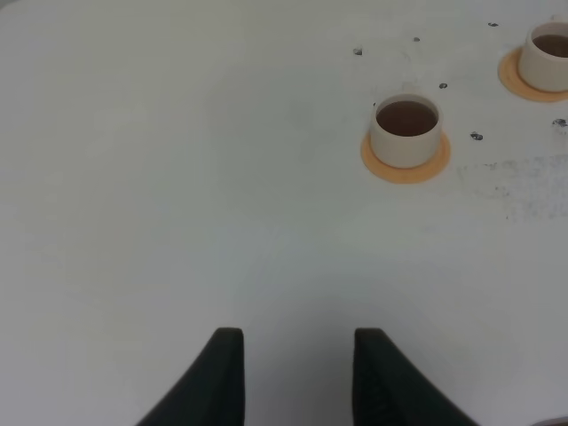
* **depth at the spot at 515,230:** 15.5 in
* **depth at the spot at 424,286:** 14.7 in
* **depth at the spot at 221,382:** 3.7 in
